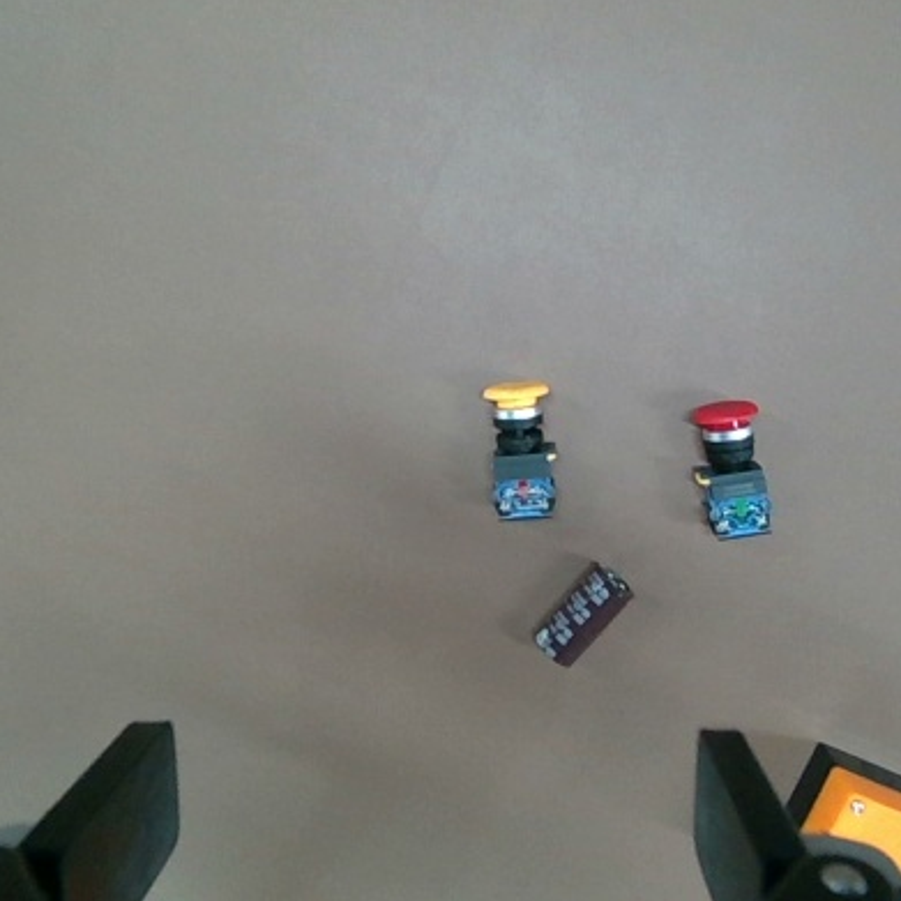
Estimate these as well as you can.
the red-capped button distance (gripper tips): 39 cm
